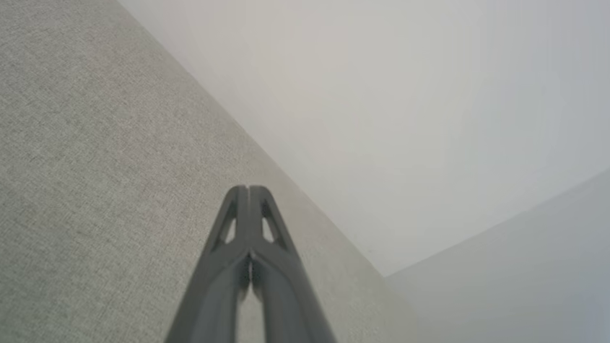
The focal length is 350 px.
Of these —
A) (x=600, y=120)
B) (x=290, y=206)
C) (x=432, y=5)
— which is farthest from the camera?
(x=600, y=120)

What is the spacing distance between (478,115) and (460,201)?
202 mm

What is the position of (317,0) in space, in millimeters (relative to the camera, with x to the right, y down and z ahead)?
(23, -282, 575)

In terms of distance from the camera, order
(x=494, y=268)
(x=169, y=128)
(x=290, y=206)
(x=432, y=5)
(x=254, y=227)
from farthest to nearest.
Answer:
(x=494, y=268) > (x=432, y=5) > (x=290, y=206) > (x=169, y=128) > (x=254, y=227)

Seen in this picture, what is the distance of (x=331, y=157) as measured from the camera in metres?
0.738

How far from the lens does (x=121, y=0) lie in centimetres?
54.8

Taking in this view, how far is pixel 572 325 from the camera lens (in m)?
1.072

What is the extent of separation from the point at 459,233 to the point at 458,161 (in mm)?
202

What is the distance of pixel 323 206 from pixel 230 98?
0.318 m

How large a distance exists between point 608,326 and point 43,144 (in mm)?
1427

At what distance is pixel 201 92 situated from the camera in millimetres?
426

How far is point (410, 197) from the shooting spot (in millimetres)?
803

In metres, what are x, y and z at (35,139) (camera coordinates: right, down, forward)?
(-0.159, -0.019, 0.189)

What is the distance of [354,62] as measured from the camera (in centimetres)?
63.6

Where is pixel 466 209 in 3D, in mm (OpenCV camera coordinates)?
(357, 81, 829)

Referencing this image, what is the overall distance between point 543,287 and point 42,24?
3.856ft

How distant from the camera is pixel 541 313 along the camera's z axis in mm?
1039

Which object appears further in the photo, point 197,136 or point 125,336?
point 197,136

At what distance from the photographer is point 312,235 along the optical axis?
44.2 centimetres

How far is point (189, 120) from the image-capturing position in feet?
1.143

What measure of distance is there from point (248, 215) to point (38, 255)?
0.141m

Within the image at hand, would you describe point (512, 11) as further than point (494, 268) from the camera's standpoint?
No
